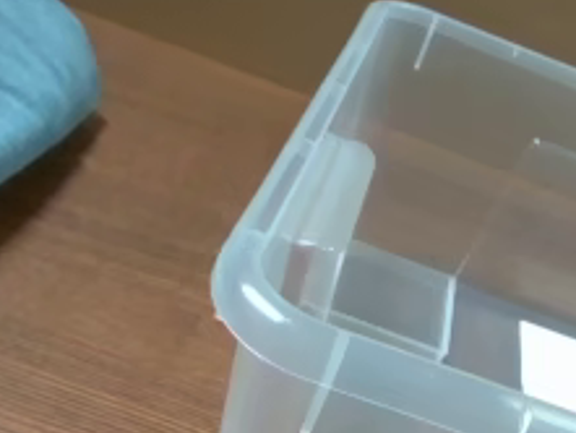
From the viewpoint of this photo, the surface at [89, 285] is 382mm away.
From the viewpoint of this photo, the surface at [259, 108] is 576mm away.
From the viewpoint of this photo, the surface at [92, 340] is 352mm away.
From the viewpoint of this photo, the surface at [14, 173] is 402mm away.
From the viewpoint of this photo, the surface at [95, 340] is 353mm away.
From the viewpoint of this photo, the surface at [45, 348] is 343mm away.
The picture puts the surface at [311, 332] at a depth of 184mm.
